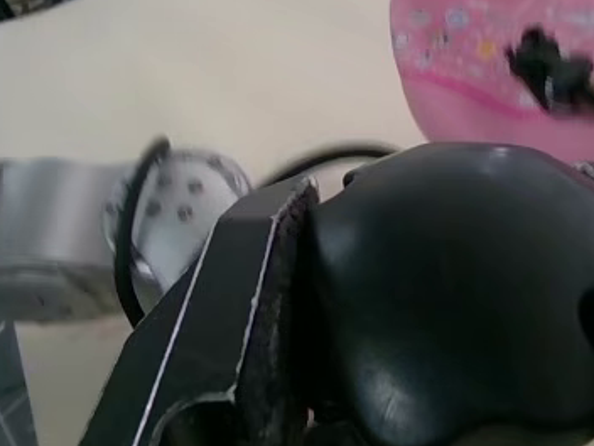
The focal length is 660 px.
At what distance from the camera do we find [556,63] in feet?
0.704

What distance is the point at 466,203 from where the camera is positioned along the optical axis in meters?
0.072

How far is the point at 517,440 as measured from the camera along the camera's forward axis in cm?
6.3

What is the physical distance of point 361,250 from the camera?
0.073 meters

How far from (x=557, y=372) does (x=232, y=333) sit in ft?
0.105

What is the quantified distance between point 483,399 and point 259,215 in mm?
33

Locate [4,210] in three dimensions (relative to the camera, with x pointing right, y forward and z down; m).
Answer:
(-0.112, 0.270, -0.006)

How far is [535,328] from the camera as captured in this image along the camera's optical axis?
64mm

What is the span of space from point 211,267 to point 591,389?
0.134ft

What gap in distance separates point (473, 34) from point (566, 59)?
47 mm

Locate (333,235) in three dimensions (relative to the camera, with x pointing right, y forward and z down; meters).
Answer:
(0.004, 0.077, 0.001)

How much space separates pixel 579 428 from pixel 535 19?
0.203 meters

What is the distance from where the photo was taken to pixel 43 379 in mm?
332

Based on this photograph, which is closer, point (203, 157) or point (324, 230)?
point (324, 230)

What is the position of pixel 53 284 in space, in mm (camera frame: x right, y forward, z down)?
(-93, 272, 23)

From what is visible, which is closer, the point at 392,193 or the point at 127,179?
the point at 392,193

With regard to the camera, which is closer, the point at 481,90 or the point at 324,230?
the point at 324,230

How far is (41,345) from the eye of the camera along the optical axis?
1.134ft

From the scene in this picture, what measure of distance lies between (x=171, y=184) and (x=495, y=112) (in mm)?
128

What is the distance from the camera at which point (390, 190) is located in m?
0.077

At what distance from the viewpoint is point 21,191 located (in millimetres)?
271
